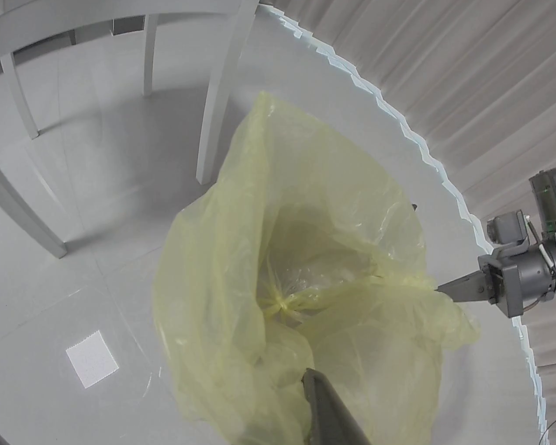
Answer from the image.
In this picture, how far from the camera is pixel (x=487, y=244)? That's 0.973 m.
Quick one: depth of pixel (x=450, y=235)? Looks like 0.857 m.
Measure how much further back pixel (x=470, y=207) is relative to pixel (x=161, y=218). I'd say 0.563 m.
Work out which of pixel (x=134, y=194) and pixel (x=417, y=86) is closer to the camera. Pixel (x=134, y=194) is nearer the lens.
